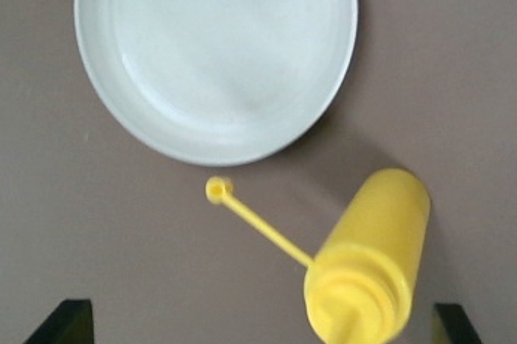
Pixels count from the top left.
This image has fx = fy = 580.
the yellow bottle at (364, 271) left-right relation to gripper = Right
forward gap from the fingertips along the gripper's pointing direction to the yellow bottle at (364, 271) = 7.5 centimetres
